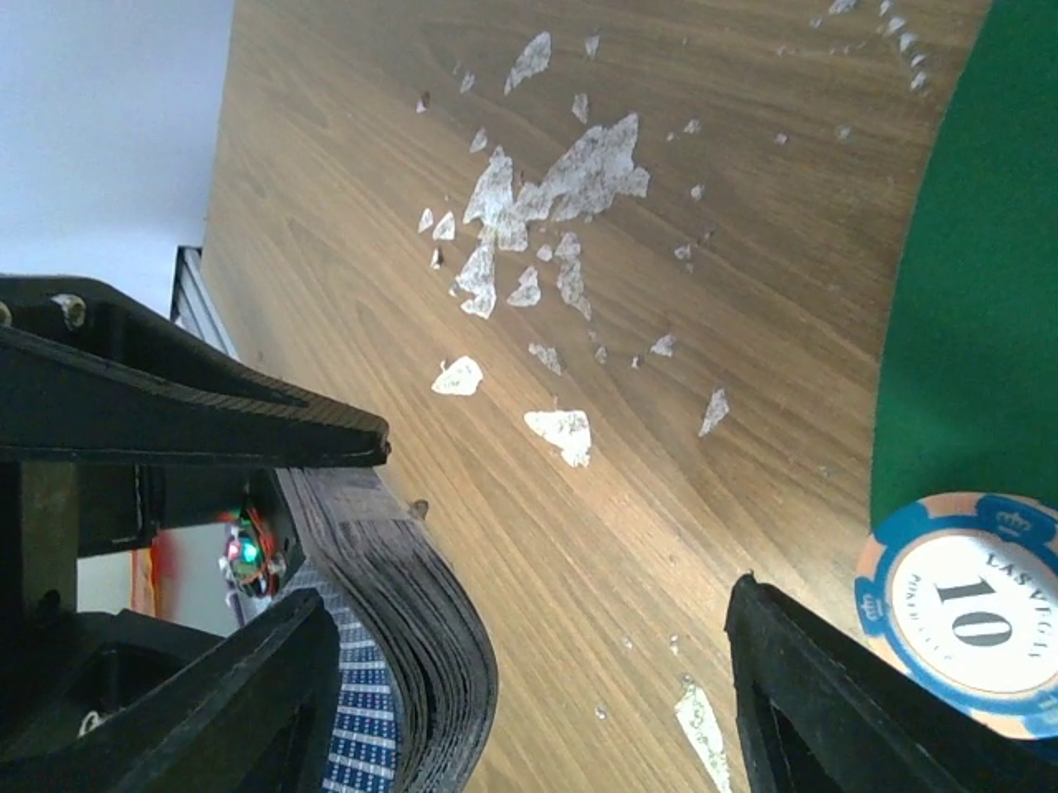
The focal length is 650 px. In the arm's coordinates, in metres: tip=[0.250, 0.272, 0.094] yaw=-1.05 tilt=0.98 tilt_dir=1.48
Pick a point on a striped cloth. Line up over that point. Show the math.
Striped cloth: at (366, 739)
Spot straight below the gripper: (534, 621)
Error right in the image ≈ -0.009 m
Error up in the image ≈ -0.014 m
Image right, in the arm's axes = (cos(yaw), sin(yaw)) = (cos(-1.05), sin(-1.05)) = (0.498, -0.867)
Image up, in the arm's axes = (-sin(yaw), cos(yaw)) = (0.867, 0.498)
Move = error right × image right + error up × image up = -0.009 × (0.498, -0.867) + (-0.014) × (0.867, 0.498) = (-0.017, 0.001) m
Goal = tip + move = (0.250, 0.272) + (-0.017, 0.001) = (0.233, 0.273) m
Distance to move = √((-0.017)² + 0.001²) = 0.017 m
Lined up before moving (within 0.02 m)? 0.017 < 0.02, so yes
